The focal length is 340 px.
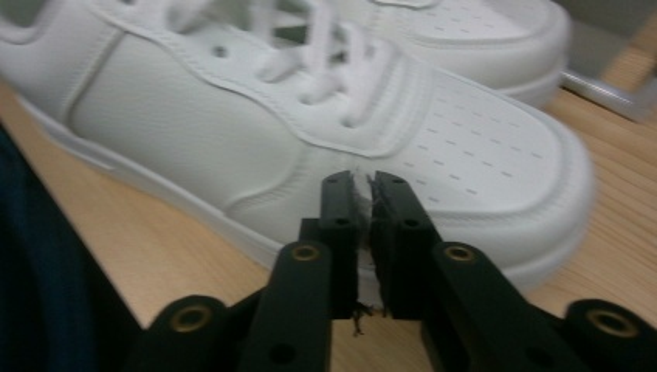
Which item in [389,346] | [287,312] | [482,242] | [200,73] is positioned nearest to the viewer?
[287,312]

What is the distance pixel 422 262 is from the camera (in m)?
0.073

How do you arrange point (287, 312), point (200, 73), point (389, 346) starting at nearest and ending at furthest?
point (287, 312) → point (200, 73) → point (389, 346)

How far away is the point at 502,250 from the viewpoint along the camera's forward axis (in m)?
0.089

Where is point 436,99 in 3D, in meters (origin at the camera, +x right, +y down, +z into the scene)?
(0.034, -0.027, 0.105)

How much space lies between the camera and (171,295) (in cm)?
14.8

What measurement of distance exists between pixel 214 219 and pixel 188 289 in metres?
0.040

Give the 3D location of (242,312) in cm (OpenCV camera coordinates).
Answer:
(-1.6, 2.4, 6.3)

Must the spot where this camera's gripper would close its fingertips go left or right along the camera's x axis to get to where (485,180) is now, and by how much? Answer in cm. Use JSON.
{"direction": "right", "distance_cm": 3.6}

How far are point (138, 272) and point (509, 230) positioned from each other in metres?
0.153

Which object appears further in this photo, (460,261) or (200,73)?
(200,73)

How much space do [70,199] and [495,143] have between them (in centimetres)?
20.5

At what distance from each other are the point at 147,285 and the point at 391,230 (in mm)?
126

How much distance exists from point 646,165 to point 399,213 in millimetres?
192

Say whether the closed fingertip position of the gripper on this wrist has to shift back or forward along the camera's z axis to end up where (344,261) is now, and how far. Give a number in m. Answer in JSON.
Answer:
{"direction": "back", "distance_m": 0.036}

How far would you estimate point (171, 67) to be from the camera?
114 millimetres

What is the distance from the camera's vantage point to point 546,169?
108mm

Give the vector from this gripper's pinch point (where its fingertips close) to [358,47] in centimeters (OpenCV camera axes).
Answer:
(0.2, -5.6, 0.7)

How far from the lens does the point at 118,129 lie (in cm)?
13.0

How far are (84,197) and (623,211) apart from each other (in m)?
0.278

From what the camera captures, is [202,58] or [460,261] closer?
[460,261]

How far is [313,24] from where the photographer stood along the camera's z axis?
0.388 feet

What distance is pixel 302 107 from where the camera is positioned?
0.110m

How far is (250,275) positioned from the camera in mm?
154

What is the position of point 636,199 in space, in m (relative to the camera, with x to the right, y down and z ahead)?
(0.158, 0.007, 0.172)

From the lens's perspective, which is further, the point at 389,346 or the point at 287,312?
the point at 389,346

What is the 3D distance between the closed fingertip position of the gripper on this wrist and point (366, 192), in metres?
0.017
